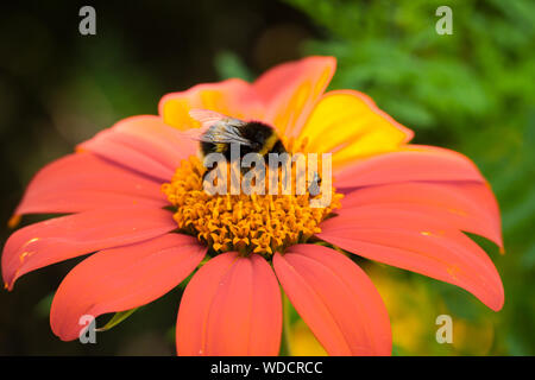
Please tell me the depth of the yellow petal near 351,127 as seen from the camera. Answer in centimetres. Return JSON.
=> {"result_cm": 14.2}
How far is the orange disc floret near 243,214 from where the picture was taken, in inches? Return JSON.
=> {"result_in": 4.8}
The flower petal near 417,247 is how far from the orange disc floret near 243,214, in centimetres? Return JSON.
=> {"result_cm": 2.3}
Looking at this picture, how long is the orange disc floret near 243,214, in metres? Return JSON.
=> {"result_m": 0.021}
